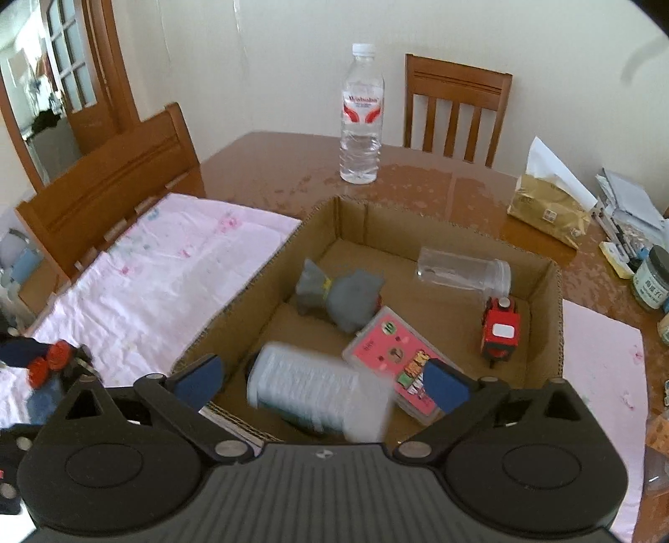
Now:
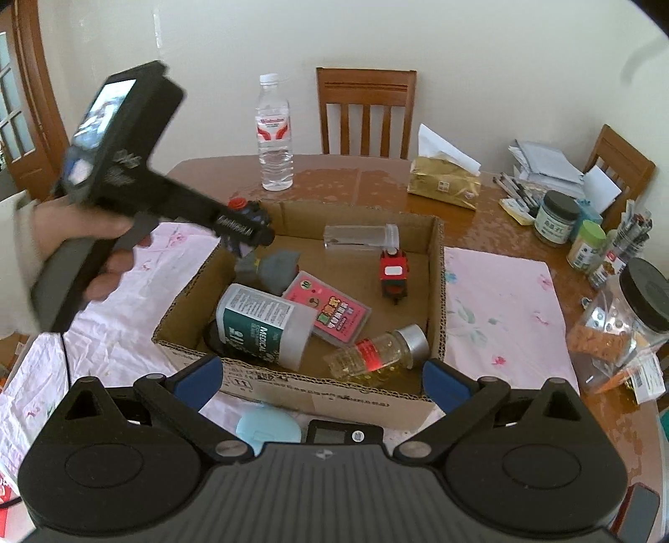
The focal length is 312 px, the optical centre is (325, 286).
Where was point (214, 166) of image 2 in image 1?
[284, 142]
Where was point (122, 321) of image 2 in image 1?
[145, 320]
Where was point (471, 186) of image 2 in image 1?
[580, 222]
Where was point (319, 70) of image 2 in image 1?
[409, 56]
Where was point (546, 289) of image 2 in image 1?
[637, 364]
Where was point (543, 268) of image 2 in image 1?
[637, 337]
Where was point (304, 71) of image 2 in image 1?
[391, 55]
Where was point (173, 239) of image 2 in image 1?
[224, 223]
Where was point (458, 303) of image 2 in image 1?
hidden
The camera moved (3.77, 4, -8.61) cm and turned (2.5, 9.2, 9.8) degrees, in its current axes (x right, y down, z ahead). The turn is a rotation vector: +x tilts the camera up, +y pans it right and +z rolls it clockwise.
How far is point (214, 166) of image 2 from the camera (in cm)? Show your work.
Same point in image 1: (284, 142)
Lens distortion: too large to triangulate
Depth by eye: about 67.0 cm
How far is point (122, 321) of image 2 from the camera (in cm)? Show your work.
Same point in image 1: (145, 320)
Lens distortion: too large to triangulate
Depth by eye: about 35.8 cm
